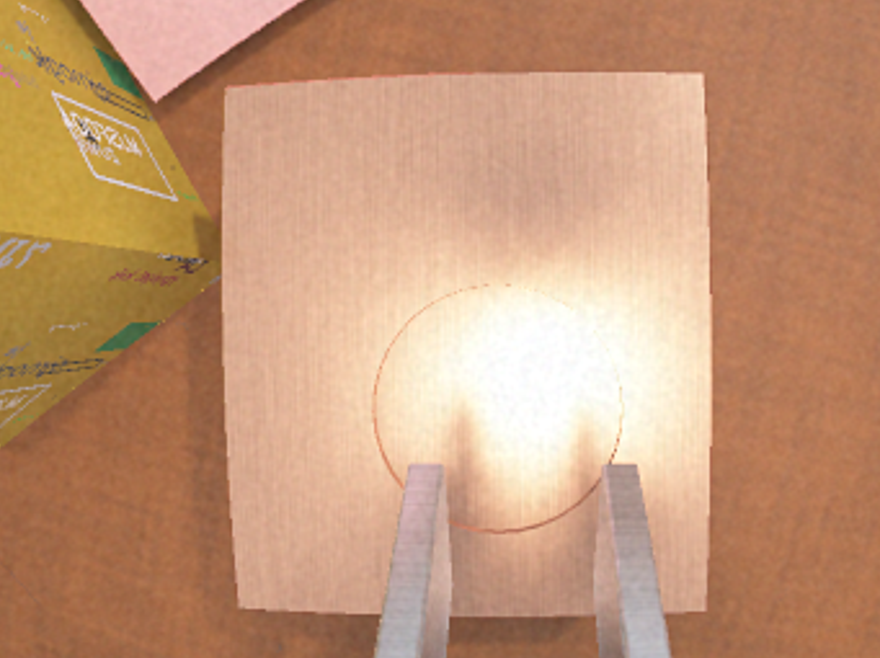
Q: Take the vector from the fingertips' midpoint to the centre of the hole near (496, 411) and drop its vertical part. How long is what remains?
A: approximately 0.012 meters
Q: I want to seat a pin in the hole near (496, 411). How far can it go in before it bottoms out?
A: approximately 0.003 meters
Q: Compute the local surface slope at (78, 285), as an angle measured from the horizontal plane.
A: approximately 90°
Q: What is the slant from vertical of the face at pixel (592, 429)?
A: approximately 90°
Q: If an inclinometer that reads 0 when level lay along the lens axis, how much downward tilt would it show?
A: approximately 83°
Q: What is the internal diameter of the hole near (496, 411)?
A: approximately 0.052 meters
